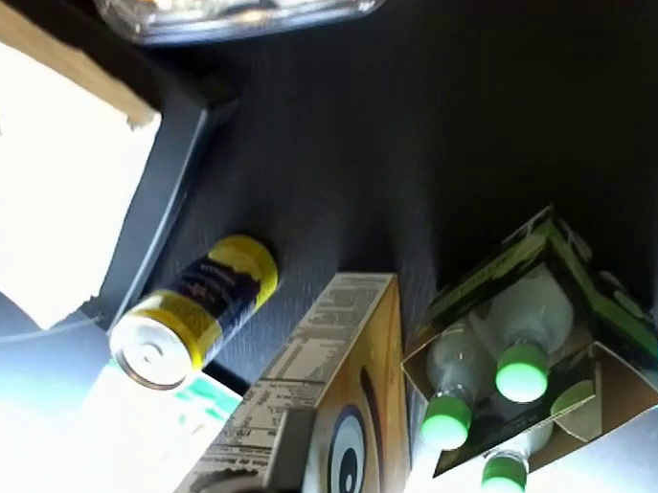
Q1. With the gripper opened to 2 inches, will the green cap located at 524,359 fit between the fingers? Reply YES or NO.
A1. YES

